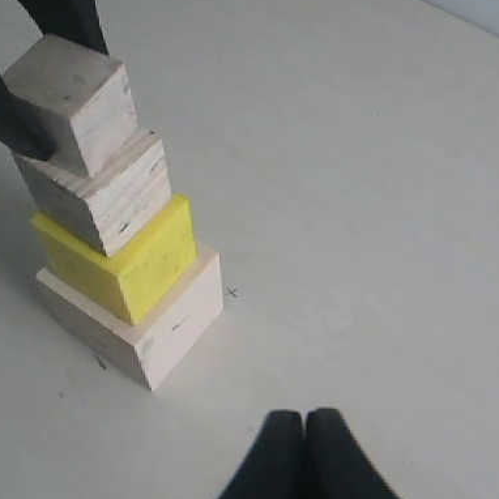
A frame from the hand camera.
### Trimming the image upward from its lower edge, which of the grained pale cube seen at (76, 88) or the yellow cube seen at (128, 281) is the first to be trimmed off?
the yellow cube

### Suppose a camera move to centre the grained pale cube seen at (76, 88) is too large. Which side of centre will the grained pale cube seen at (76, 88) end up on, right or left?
right

